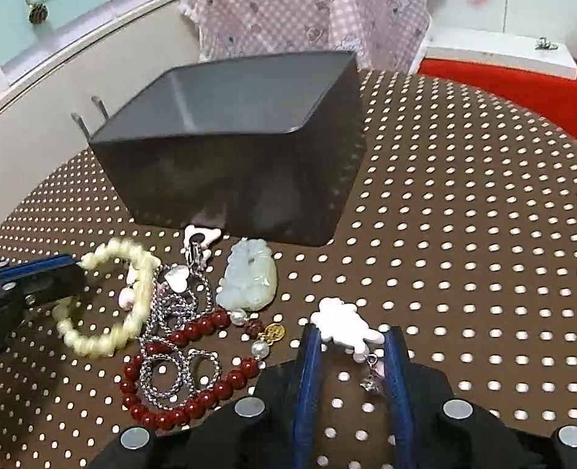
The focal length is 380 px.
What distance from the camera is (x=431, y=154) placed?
8.85 inches

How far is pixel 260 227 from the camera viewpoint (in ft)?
0.65

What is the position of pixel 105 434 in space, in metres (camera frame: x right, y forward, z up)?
(-0.089, 0.145, -0.090)

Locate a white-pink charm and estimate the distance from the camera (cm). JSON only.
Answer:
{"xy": [346, 324], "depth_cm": 12.5}

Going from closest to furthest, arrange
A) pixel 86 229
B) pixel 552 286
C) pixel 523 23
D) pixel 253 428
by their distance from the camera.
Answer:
pixel 253 428, pixel 552 286, pixel 86 229, pixel 523 23

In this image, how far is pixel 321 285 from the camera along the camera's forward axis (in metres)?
0.18

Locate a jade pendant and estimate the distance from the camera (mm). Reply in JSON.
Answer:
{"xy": [249, 273], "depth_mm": 182}

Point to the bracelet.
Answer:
(140, 286)

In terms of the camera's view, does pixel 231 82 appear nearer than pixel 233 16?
Yes

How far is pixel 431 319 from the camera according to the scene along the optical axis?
0.493 ft

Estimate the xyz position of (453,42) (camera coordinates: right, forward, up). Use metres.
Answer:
(0.571, 1.156, 0.705)

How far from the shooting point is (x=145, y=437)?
68 millimetres

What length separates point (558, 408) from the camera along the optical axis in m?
0.11

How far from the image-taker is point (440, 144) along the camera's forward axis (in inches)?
9.05

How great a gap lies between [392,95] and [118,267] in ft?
0.79

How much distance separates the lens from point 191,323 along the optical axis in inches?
6.73

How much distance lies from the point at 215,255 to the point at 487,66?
1.25 m

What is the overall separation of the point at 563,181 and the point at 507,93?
115.2 cm

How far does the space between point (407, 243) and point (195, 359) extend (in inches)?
4.57

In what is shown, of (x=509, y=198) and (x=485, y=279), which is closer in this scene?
(x=485, y=279)
